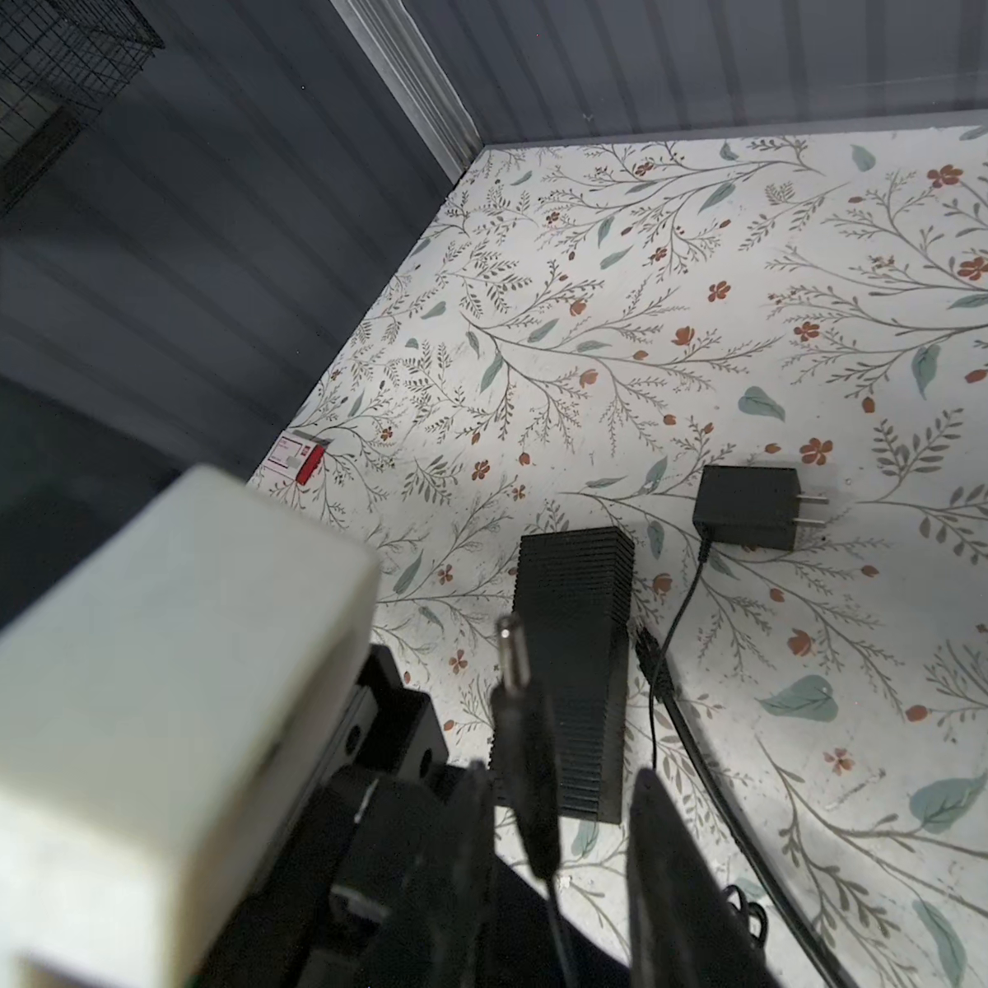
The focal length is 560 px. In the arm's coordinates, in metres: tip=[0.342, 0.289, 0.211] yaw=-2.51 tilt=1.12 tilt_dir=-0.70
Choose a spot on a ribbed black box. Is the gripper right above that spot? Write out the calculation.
Ribbed black box: at (575, 567)
Spot straight below the gripper: (554, 799)
Error right in the image ~ -0.072 m (as if seen from straight overhead; perspective puts the point's pixel right of the landing spot)
Error up in the image ~ 0.131 m
Image right, in the arm's axes = (cos(yaw), sin(yaw)) = (cos(-2.51), sin(-2.51)) = (-0.807, -0.590)
Image up, in the arm's axes = (-sin(yaw), cos(yaw)) = (0.590, -0.807)
Move = error right * image right + error up * image up = -0.072 * (-0.807, -0.590) + 0.131 * (0.590, -0.807) = (0.135, -0.063) m
Goal = tip + move = (0.342, 0.289) + (0.135, -0.063) = (0.477, 0.226) m
Length of the move = sqrt(0.135**2 + (-0.063)**2) = 0.149 m
Lined up (within 0.02 m)? 0.149 >= 0.02, so no
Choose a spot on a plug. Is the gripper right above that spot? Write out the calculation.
Plug: at (746, 502)
Spot straight below the gripper: (554, 799)
Error right in the image ~ 0.028 m
Error up in the image ~ 0.140 m
Image right, in the arm's axes = (cos(yaw), sin(yaw)) = (cos(-2.51), sin(-2.51)) = (-0.807, -0.590)
Image up, in the arm's axes = (-sin(yaw), cos(yaw)) = (0.590, -0.807)
Move = error right * image right + error up * image up = 0.028 * (-0.807, -0.590) + 0.140 * (0.590, -0.807) = (0.060, -0.130) m
Goal = tip + move = (0.342, 0.289) + (0.060, -0.130) = (0.402, 0.159) m
Length of the move = sqrt(0.060**2 + (-0.130)**2) = 0.143 m
Lined up (within 0.02 m)? 0.143 >= 0.02, so no
